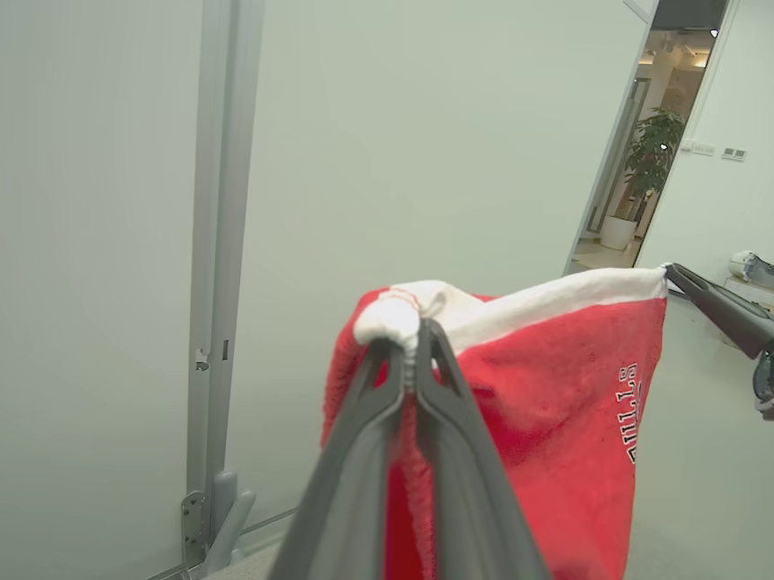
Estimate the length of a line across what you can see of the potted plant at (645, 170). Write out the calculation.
Physical size ≈ 131.6 cm
Endpoints: (619, 249), (667, 107)
Apparent size = √((667 − 619)² + (249 − 107)²) = 150 px
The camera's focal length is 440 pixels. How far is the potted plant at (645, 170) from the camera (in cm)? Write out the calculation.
Distance = focal length × physical size ÷ apparent size = 440 × 131.6 ÷ 150 = 386.0 cm
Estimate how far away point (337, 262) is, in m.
0.749
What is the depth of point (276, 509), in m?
0.888
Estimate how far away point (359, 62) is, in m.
0.629
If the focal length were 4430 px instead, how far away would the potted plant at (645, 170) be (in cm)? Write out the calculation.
Distance = focal length × physical size ÷ apparent size = 4430 × 131.6 ÷ 150 = 3886.6 cm
